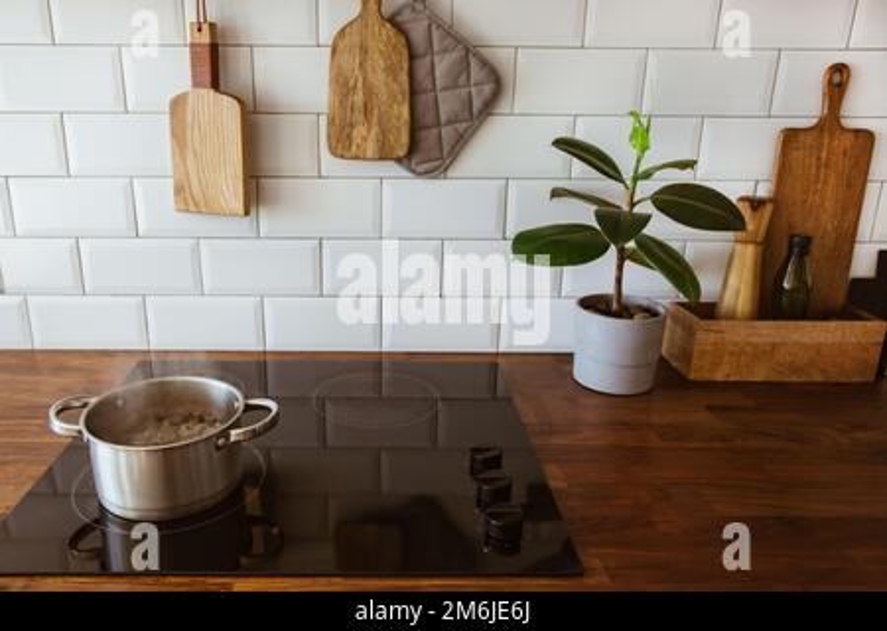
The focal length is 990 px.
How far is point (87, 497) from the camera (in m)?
1.184
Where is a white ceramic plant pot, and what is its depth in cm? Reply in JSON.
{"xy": [617, 348], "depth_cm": 141.3}
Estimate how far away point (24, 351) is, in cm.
156.3
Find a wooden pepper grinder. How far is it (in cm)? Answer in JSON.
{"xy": [746, 263], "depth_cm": 150.8}
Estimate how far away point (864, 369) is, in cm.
149.8
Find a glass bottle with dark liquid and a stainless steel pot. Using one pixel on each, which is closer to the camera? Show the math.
Glass bottle with dark liquid: pixel (793, 282), depth ≈ 152.5 cm
Stainless steel pot: pixel (158, 458), depth ≈ 111.0 cm
Depths: 111.0 < 152.5
Closer to the camera: stainless steel pot
